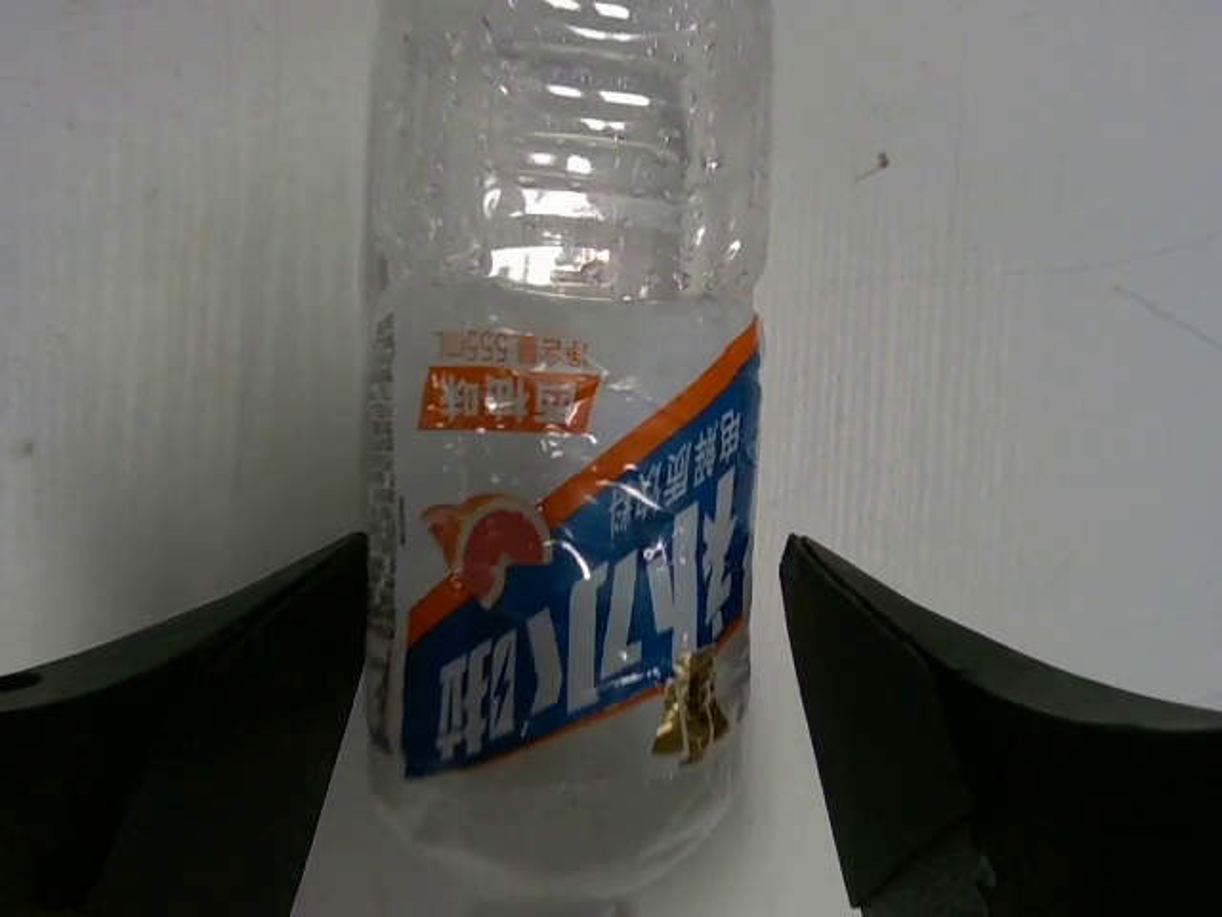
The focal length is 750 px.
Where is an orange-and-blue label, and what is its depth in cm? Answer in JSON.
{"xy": [566, 612], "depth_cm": 10.3}
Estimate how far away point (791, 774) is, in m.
0.18
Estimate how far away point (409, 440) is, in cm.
10.2
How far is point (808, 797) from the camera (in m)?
0.18
